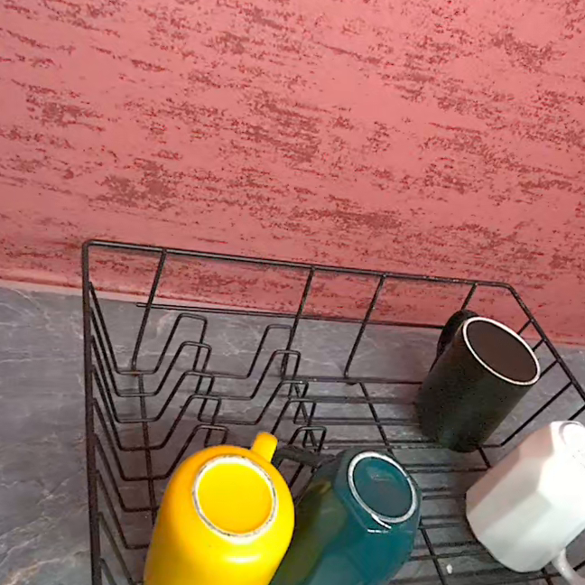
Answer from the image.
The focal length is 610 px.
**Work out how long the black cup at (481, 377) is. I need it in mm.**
Around 121 mm long.

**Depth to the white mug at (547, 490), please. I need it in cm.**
About 47.4 cm.

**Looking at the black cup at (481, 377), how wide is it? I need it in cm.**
About 8.3 cm across.

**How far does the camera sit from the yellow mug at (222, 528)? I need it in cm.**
I'd say 34.3 cm.

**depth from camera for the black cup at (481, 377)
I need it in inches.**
I'd estimate 21.4 in.

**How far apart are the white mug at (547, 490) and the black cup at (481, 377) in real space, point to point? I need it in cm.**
10.7 cm

